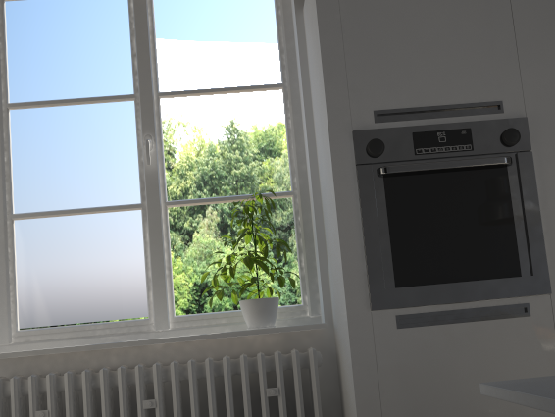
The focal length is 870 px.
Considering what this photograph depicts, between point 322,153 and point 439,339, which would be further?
point 322,153

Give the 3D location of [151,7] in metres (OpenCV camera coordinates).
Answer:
(-0.54, -0.86, 3.70)

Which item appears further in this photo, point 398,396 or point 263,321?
point 263,321

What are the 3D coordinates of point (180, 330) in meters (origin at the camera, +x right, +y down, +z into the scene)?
(-0.39, 0.49, 3.50)

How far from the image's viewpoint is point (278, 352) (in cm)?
320

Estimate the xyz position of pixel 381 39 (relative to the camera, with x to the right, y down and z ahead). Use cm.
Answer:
(36, -59, 300)

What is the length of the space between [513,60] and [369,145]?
2.00ft

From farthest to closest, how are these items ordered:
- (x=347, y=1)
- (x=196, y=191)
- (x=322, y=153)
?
(x=196, y=191) → (x=322, y=153) → (x=347, y=1)

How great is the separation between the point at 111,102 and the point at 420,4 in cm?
138

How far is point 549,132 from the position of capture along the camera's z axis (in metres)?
2.97

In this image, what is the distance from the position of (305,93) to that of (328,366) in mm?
1083

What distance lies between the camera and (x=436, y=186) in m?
2.93

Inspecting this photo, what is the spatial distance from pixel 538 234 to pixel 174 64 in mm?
9913

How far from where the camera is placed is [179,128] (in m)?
12.2

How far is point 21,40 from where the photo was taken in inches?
145

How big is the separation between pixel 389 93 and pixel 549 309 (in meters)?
0.90

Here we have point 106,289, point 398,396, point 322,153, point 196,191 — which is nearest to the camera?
point 398,396

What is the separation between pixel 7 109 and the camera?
11.9ft

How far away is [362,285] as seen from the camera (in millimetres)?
2879

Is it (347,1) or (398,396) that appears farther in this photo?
(347,1)

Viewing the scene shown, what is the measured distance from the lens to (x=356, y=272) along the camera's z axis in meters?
2.88

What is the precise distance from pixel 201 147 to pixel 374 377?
9.63 m

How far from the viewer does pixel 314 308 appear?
353 cm
